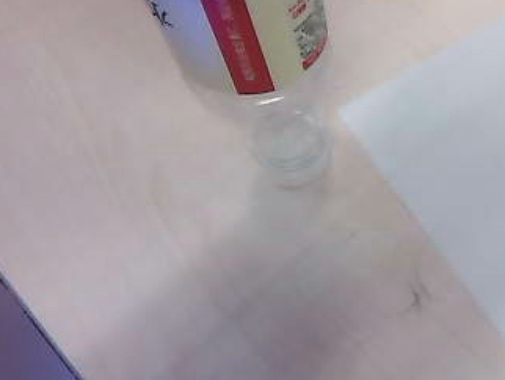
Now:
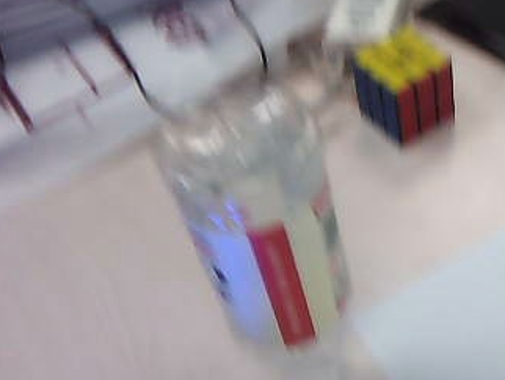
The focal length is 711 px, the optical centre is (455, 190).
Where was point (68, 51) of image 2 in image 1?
out of view
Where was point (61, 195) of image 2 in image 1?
out of view
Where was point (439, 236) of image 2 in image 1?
[440, 14]
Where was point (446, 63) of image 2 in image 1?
out of view
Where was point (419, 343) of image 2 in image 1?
[417, 133]
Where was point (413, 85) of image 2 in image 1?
out of view
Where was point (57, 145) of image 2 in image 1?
out of view
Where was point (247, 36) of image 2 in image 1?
out of view
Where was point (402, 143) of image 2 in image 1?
out of view
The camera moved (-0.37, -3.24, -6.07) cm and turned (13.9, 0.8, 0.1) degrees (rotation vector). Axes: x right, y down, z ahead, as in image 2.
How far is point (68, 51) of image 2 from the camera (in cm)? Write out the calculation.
In image 1: out of view, so can't triangulate
Estimated depth ≈ 62.5 cm
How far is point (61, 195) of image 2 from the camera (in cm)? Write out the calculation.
In image 1: out of view, so can't triangulate
Estimated depth ≈ 55.2 cm
